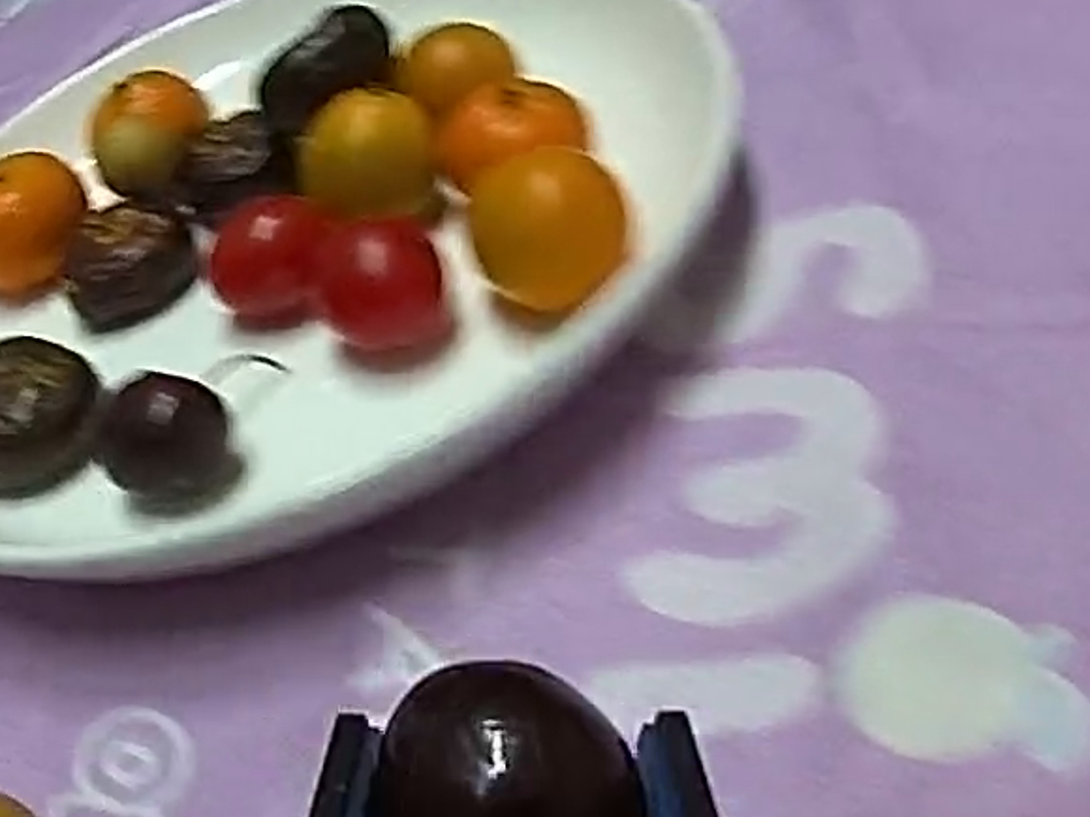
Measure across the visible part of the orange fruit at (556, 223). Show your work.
True size ≈ 3.3 cm
Opposite edges: (480, 262), (621, 192)
Size in the image = √((621 - 480)² + (262 - 192)²) = 157 px
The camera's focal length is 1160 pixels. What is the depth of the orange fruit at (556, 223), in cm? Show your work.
Depth = focal length · true size / size in the image = 1160 · 3.3 / 157 = 24.4 cm
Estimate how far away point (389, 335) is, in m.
0.25
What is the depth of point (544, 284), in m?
0.24
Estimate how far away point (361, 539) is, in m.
0.23
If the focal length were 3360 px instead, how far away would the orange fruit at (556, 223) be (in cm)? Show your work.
Depth = focal length · true size / size in the image = 3360 · 3.3 / 157 = 70.6 cm
